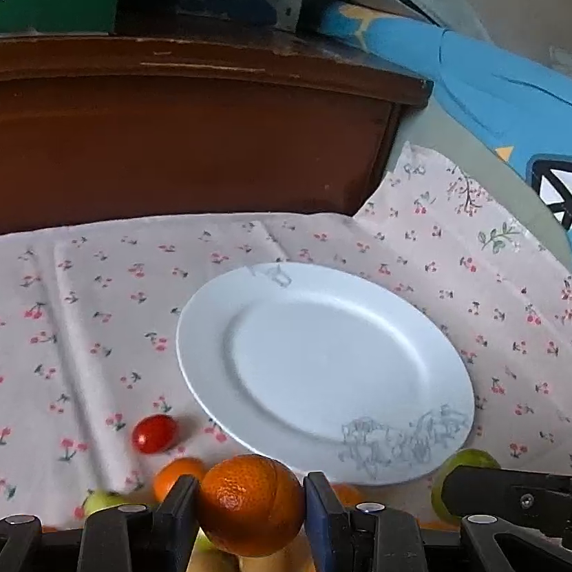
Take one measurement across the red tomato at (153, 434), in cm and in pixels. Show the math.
True span ≈ 2.6 cm
Edges: (131, 439), (179, 429)
Apparent span = √((179 − 131)² + (439 − 429)²) = 49 px
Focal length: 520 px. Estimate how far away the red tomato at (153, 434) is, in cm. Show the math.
Distance from the camera = focal length × true span / apparent span = 520 × 2.6 / 49 = 27.6 cm
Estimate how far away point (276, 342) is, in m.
0.35
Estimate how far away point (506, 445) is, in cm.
32.2
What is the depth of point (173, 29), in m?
0.37
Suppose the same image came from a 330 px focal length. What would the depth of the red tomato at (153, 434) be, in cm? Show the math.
Distance from the camera = focal length × true span / apparent span = 330 × 2.6 / 49 = 17.5 cm
